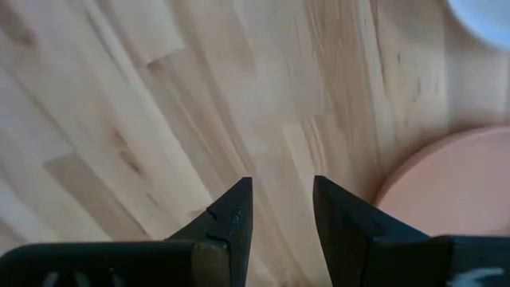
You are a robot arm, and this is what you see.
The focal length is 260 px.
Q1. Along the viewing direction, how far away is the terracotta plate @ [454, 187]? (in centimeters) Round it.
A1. In this image, the depth of the terracotta plate @ [454, 187] is roughly 25 cm.

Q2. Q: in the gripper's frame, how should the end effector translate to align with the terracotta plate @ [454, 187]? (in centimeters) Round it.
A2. You point straight at the terracotta plate @ [454, 187] after moving 18 cm right and 7 cm down.

